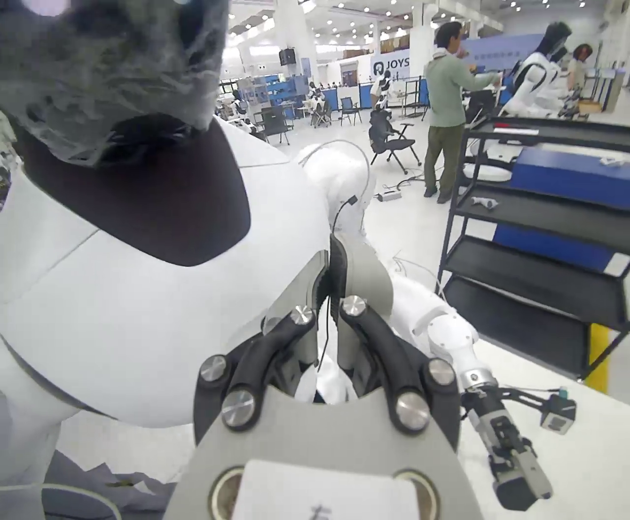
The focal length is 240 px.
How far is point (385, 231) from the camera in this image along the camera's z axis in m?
2.249

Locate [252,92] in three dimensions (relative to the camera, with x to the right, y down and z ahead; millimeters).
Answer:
(-1170, -3050, 4391)

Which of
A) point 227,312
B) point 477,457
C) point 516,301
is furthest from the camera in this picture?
point 516,301

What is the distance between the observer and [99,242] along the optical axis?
0.150 meters

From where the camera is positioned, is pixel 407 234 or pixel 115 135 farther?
pixel 407 234

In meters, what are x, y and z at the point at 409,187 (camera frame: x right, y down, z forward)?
(1.189, -0.804, 2.905)

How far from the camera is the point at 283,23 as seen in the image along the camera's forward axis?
4579mm

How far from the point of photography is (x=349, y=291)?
9.9 centimetres

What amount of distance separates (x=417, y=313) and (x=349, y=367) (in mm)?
428

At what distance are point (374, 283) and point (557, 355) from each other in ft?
5.093

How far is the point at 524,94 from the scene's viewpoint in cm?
206.1

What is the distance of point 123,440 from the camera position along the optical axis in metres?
1.095

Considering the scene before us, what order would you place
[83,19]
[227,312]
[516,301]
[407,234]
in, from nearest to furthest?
[83,19]
[227,312]
[516,301]
[407,234]

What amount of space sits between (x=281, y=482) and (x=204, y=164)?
7.53 inches

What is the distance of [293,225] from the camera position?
228 millimetres

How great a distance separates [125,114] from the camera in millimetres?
107

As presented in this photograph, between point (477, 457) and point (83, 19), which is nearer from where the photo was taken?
point (83, 19)

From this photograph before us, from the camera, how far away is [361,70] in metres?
4.959

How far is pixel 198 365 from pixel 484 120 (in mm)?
1384

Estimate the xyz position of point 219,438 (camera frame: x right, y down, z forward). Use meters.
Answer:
(-0.021, 0.042, 0.051)

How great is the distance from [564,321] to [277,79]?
617.3 cm

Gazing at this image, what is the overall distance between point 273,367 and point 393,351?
3.7 cm
